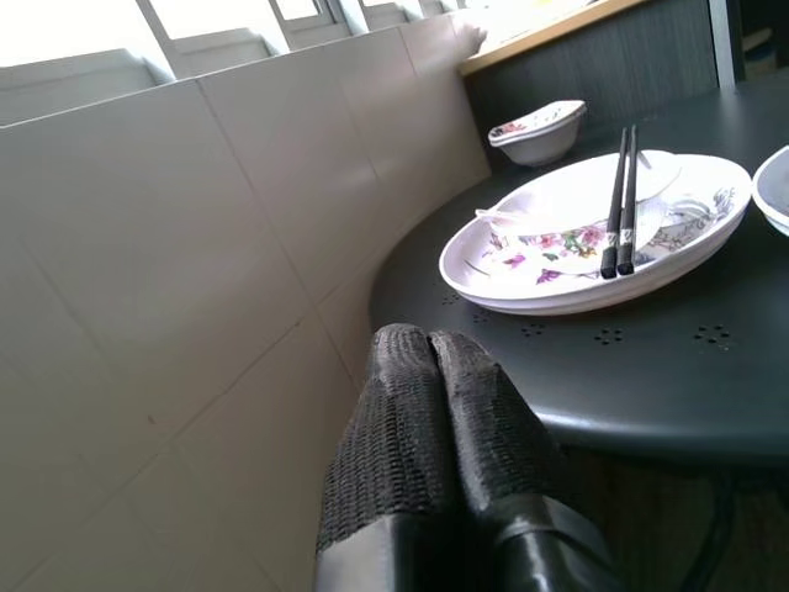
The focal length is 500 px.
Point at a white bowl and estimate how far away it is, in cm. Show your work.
Position in the image: (540, 136)
Opposite edges: (504, 152), (579, 120)
Size in the image = sqrt((579 - 504)^2 + (152 - 120)^2) = 82 px
Actual size ≈ 10.3 cm
Distance from the camera = focal length * actual size / size in the image = 500 * 10.3 / 82 = 62.8 cm
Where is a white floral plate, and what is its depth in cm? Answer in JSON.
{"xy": [708, 197], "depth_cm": 34.1}
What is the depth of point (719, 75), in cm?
68.3
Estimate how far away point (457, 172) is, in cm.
80.0
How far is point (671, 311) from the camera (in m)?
0.287
